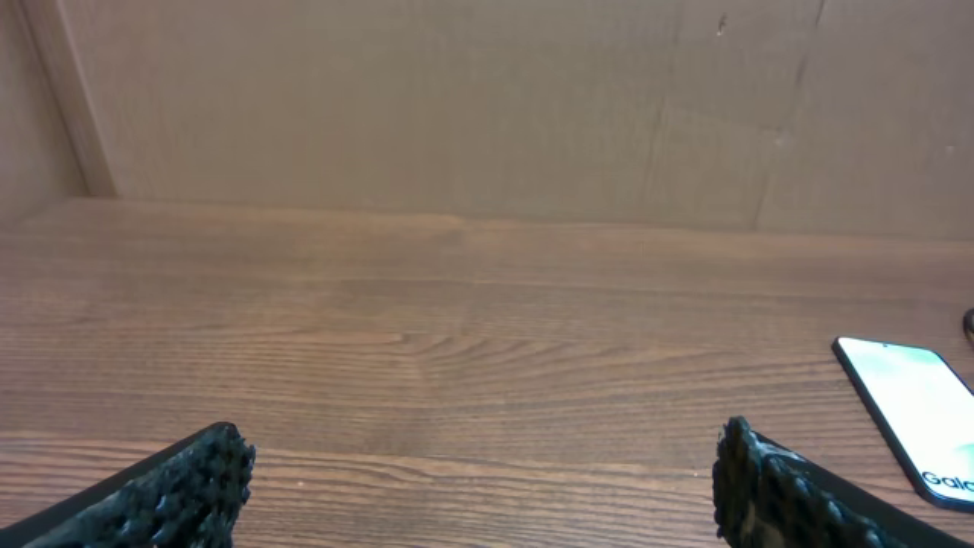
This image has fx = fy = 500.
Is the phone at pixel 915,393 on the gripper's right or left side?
Right
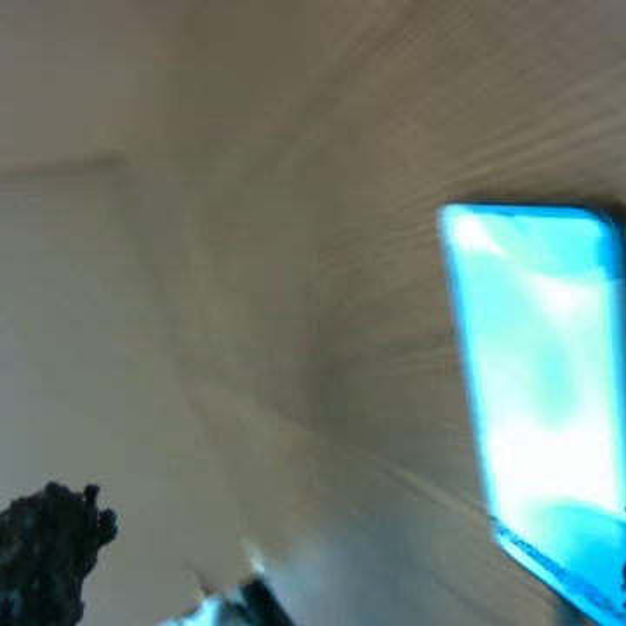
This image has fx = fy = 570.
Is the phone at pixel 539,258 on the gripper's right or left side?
Right
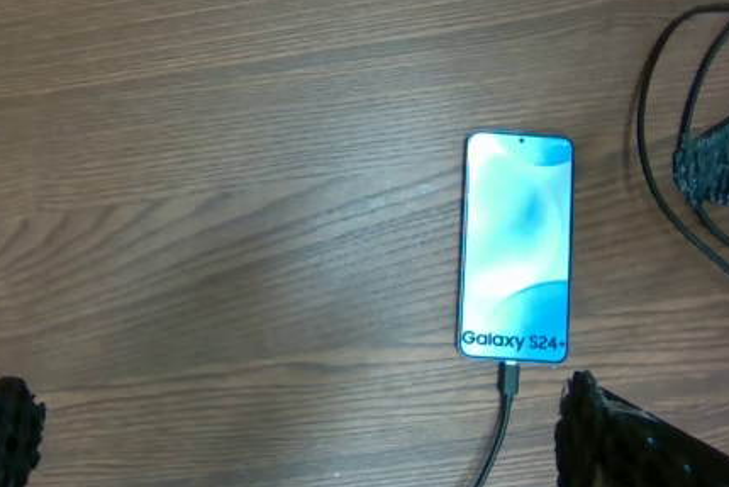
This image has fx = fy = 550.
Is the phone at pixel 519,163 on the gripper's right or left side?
Right
